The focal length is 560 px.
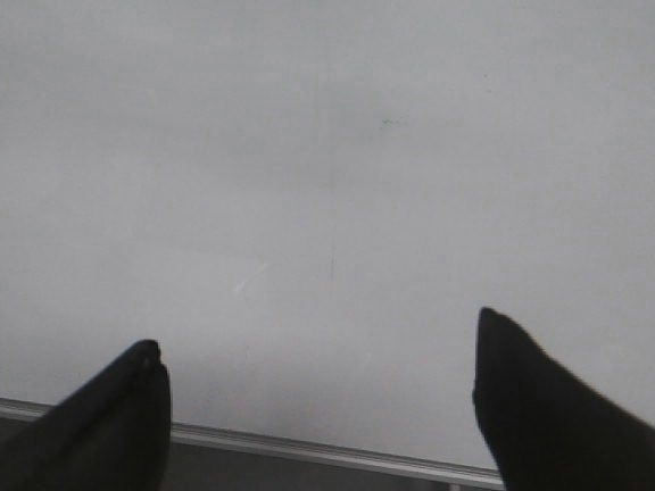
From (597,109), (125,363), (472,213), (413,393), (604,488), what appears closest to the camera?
(604,488)

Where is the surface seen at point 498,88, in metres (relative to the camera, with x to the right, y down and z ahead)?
(0.089, -0.082, 0.292)

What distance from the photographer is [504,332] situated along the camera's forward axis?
113 mm

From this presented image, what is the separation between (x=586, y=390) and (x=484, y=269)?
258 millimetres

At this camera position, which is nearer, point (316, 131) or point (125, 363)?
point (125, 363)

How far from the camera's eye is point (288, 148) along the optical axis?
31.2 cm

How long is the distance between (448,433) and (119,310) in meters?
0.243

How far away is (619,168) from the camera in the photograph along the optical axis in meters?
0.309

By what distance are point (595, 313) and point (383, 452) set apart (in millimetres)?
180

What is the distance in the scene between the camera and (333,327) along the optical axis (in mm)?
369

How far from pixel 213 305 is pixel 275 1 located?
0.623 ft

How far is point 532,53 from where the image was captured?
11.15 inches

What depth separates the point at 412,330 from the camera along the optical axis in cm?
36.6

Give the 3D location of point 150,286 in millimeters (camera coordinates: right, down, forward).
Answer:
(-114, 27, 361)

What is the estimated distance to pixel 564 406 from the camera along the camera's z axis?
0.277 ft

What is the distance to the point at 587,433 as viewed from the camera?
3.05 inches

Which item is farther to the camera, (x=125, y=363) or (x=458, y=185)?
(x=458, y=185)

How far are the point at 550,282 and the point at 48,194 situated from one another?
306 millimetres

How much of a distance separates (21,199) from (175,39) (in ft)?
0.461

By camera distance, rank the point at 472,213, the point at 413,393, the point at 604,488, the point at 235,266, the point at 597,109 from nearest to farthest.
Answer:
the point at 604,488
the point at 597,109
the point at 472,213
the point at 235,266
the point at 413,393

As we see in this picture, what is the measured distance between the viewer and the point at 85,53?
29.3cm

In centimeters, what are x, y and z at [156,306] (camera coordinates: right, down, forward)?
(-11.2, 4.0, 36.8)

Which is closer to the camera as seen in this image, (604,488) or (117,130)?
(604,488)
